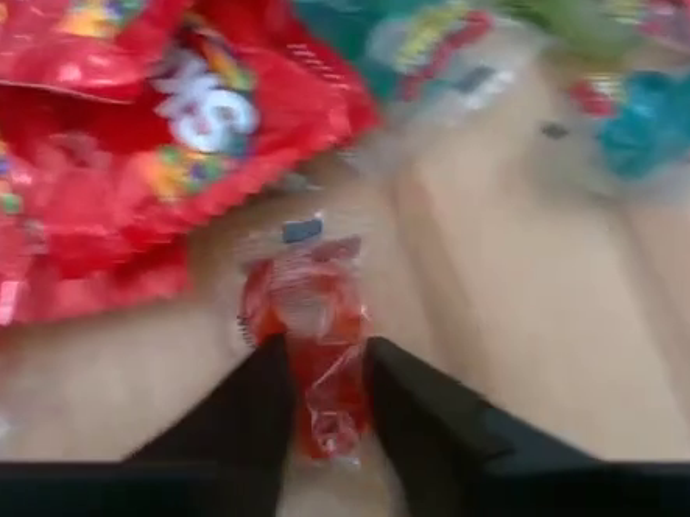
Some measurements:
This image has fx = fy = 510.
Please verify whether the lens is less than 4 cm from the surface at [221, 136]. True or false?
False

Please verify whether the lens is less than 20 cm from the surface at [634, 206]. True or false?
True

Please verify whether the lens is less than 20 cm from the surface at [296, 372]. True or false?
True

Please verify whether the lens is less than 6 cm from the surface at [686, 182]. True or false?
False

